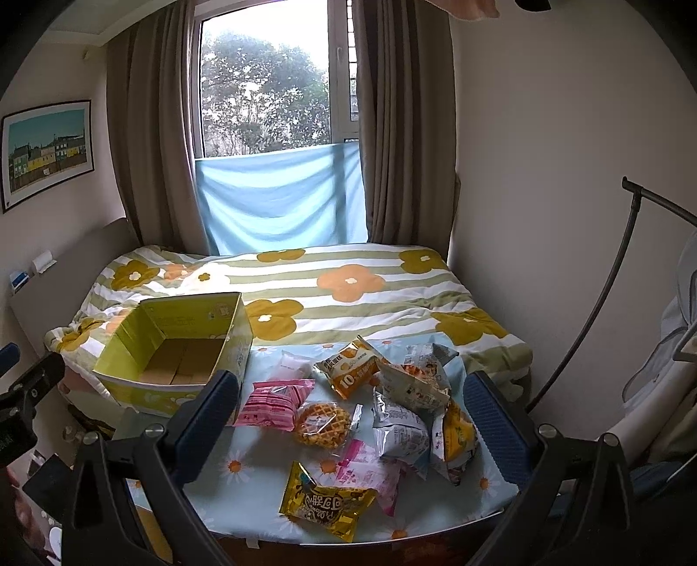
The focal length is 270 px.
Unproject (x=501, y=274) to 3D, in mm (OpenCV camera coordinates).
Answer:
(653, -100, 1003)

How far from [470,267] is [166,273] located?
1.652 m

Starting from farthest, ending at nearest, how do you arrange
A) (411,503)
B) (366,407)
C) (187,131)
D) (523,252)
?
(187,131) > (523,252) > (366,407) > (411,503)

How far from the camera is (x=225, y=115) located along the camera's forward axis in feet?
4.115

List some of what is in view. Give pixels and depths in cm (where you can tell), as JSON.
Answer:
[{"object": "yellow packet", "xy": [326, 507], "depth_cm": 25.7}, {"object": "orange packet", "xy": [353, 369], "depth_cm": 46.4}, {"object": "waffle", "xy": [321, 424], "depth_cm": 38.4}, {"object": "dark stand", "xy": [610, 278]}, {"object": "pink packet", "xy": [274, 402], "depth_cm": 37.0}, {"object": "daisy cloth", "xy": [243, 479], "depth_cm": 31.9}]

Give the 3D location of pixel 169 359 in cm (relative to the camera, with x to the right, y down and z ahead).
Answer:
(-42.2, 14.6, 51.3)

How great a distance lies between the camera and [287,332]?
35.53 inches

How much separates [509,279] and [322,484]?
3.271 feet

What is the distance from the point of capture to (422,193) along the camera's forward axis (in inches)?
54.87

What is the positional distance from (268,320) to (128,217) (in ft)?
4.343

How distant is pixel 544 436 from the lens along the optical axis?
6.0cm

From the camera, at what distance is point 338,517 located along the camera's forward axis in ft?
0.820

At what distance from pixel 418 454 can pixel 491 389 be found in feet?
0.915

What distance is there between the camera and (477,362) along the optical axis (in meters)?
0.678

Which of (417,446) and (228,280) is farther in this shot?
(228,280)

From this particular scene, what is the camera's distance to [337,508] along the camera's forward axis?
256 millimetres

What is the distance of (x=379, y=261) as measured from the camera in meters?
1.305

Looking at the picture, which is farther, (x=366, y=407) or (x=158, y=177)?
(x=158, y=177)
